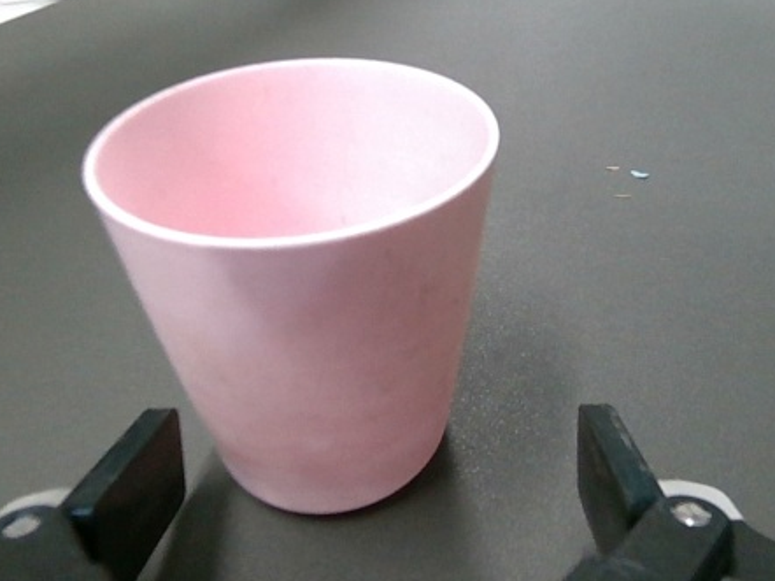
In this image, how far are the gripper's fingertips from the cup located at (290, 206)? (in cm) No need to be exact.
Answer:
Around 6 centimetres, I'd say.
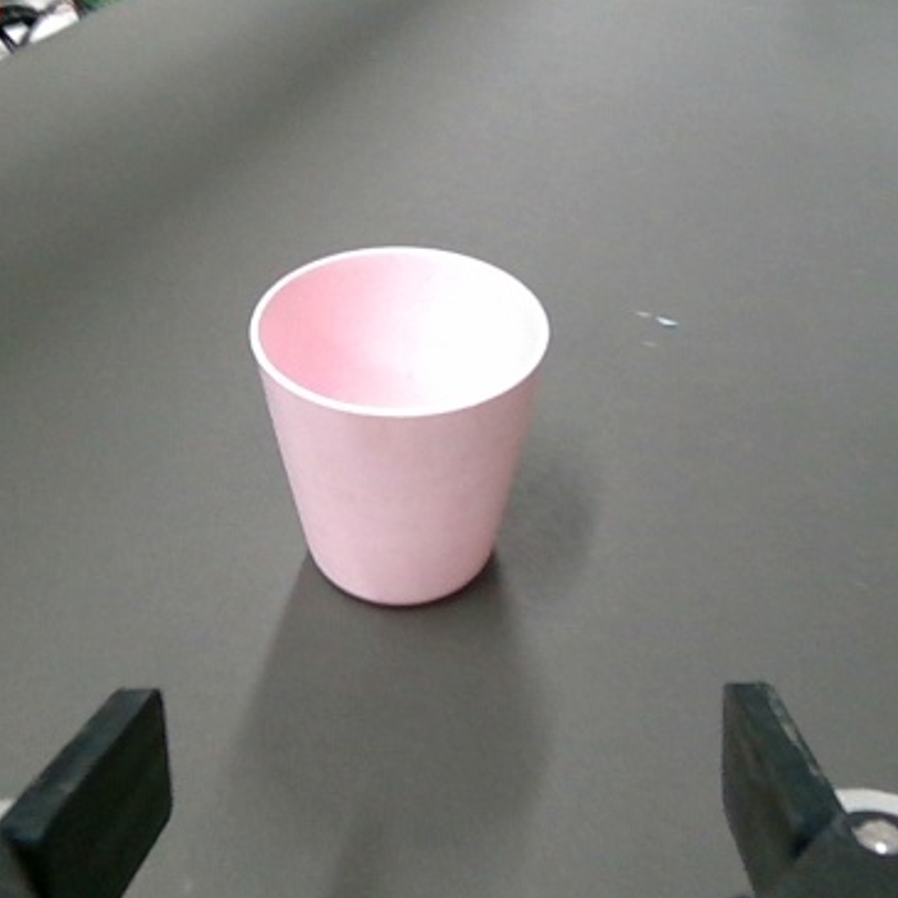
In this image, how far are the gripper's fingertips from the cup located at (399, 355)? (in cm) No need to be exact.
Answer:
Around 14 centimetres, I'd say.
